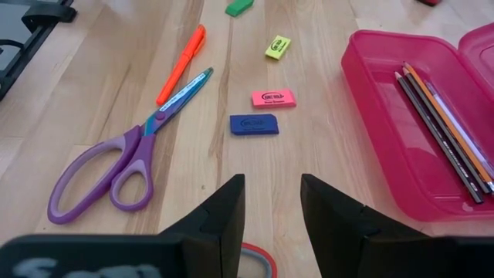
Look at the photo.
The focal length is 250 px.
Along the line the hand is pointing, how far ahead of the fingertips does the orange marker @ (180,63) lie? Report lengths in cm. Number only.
21.1
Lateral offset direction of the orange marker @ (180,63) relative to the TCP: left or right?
left
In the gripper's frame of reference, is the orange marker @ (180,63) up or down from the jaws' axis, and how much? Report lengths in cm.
3.8 up
